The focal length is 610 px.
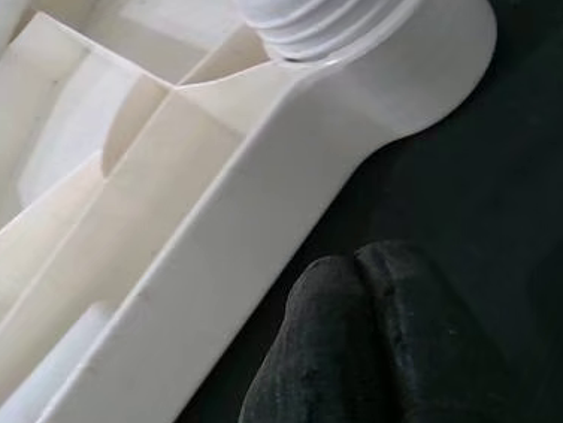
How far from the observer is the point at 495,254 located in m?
0.15

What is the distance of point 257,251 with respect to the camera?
0.555ft

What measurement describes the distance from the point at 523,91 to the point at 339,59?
5.4cm

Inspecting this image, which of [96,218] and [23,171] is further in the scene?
[23,171]

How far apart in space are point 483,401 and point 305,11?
0.11 metres

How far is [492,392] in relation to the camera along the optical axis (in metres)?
0.06

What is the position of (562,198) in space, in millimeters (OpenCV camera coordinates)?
(68, -3, 144)

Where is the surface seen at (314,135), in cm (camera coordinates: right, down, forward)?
(0.9, -2.1, 16.5)

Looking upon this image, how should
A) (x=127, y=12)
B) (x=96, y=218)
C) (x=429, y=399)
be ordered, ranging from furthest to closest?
(x=127, y=12)
(x=96, y=218)
(x=429, y=399)

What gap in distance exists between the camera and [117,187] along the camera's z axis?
7.82 inches

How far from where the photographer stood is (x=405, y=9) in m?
0.15

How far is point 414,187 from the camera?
6.89 inches

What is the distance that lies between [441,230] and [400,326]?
9.7cm

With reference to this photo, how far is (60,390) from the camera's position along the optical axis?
15.4 centimetres

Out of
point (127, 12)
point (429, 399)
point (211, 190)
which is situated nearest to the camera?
point (429, 399)

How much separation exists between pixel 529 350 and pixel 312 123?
0.08 meters

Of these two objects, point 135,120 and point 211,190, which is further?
point 135,120

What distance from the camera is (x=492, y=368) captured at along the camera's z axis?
0.215 feet

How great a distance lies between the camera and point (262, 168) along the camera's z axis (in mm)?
160

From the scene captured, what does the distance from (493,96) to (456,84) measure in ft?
0.04

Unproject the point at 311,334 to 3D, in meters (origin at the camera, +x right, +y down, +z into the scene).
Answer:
(0.004, 0.014, 0.070)

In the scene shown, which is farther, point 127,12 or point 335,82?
point 127,12

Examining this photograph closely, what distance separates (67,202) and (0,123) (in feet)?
0.50
